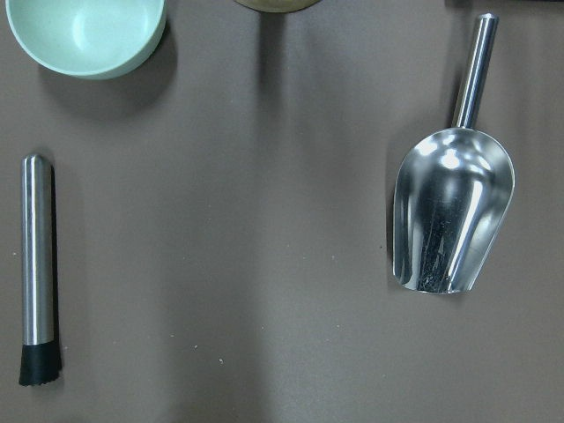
Q: So how far away from us is the point at (x=486, y=322) in this picture? [centimeters] Answer in JSON.
A: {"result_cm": 37.2}
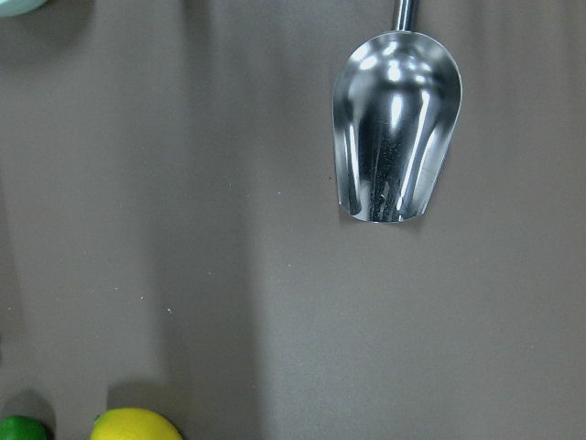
Q: So how far away from us is the point at (x=113, y=178) in this picture? [centimeters] Answer in JSON.
A: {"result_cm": 37.1}
